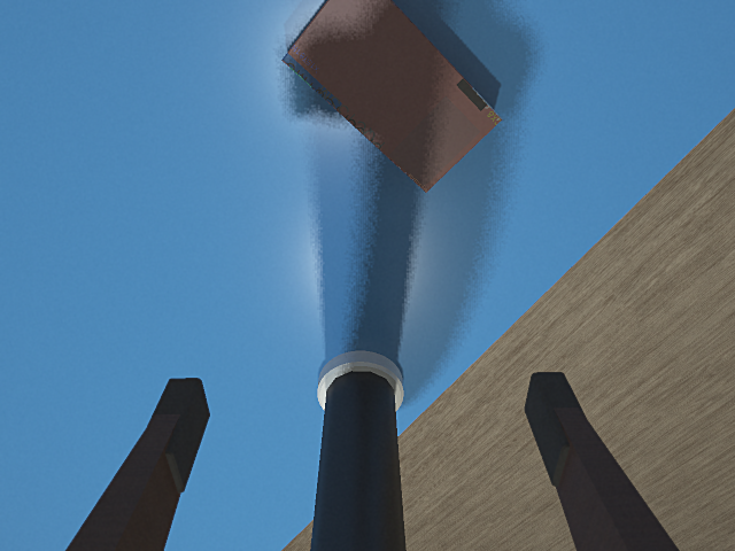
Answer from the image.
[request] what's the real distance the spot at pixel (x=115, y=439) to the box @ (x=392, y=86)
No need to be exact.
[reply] ~0.50 m.
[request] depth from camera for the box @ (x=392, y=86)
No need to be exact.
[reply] ~0.35 m.
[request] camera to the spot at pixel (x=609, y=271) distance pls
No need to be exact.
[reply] ~1.46 m.
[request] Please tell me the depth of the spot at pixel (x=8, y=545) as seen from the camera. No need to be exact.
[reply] ~0.69 m.
